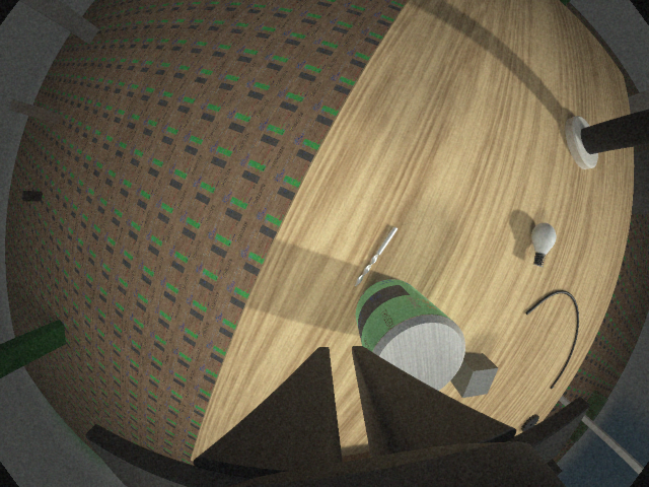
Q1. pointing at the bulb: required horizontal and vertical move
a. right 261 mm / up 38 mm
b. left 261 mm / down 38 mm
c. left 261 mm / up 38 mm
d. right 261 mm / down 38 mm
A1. a. right 261 mm / up 38 mm

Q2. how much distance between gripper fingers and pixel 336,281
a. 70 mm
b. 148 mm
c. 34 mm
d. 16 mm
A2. b. 148 mm

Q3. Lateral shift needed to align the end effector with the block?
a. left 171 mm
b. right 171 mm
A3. b. right 171 mm

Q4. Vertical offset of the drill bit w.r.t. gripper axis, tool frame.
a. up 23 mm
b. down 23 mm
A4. a. up 23 mm

